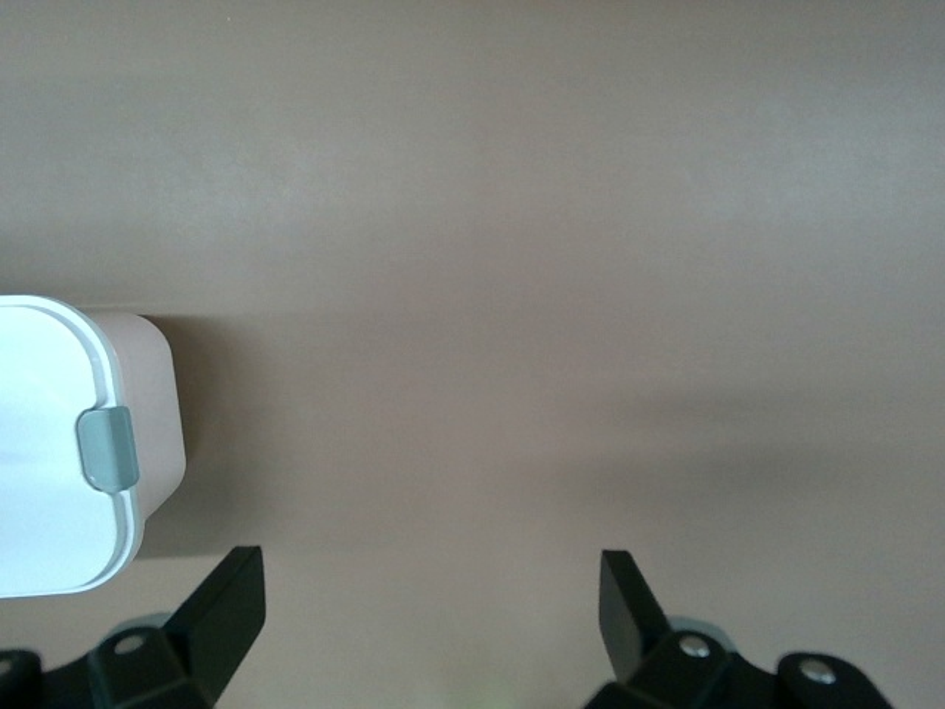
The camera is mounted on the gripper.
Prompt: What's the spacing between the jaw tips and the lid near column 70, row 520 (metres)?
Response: 0.420m

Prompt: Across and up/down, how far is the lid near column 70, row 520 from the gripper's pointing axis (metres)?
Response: 0.304m to the left and 0.100m down

